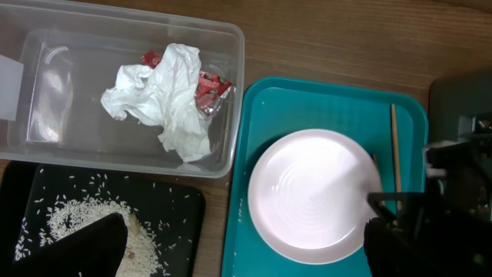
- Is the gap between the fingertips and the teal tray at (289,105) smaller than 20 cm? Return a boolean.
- False
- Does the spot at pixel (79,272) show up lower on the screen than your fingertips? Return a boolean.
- True.
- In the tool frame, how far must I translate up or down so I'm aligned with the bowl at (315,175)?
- Down by 14.3 cm.
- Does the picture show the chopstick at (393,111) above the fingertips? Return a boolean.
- True.
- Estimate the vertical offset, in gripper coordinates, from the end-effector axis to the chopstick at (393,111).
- Down by 6.9 cm.
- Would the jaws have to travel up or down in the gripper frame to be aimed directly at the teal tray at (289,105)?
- Down.
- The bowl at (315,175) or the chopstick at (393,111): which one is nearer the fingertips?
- The bowl.
